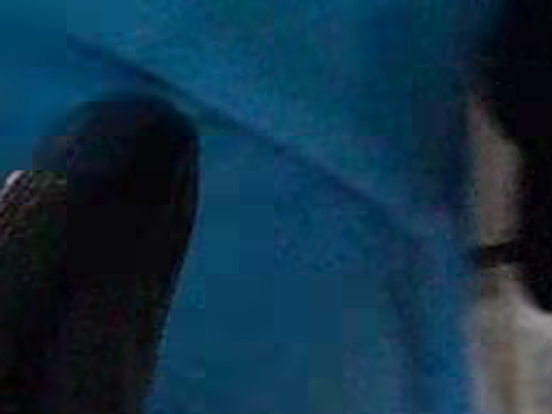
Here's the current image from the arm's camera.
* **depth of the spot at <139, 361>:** 9.2 cm
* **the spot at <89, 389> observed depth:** 7.9 cm
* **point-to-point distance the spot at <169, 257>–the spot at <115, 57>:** 4.6 cm
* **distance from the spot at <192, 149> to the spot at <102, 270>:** 2.6 cm
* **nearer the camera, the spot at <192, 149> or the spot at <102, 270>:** the spot at <102, 270>
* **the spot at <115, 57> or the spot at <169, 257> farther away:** the spot at <115, 57>
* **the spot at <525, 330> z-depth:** 86.0 cm
